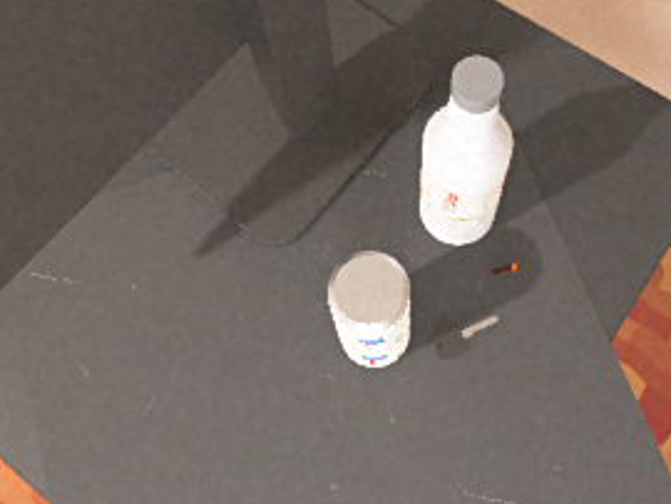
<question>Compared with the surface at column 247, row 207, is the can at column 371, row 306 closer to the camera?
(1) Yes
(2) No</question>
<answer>(1)</answer>
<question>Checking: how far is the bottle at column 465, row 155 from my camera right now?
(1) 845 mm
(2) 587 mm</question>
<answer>(2)</answer>
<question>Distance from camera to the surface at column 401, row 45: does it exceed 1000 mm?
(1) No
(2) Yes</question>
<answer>(1)</answer>
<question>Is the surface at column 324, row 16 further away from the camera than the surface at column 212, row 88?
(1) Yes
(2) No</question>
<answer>(2)</answer>
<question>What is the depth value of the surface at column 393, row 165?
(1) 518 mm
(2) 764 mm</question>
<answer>(2)</answer>
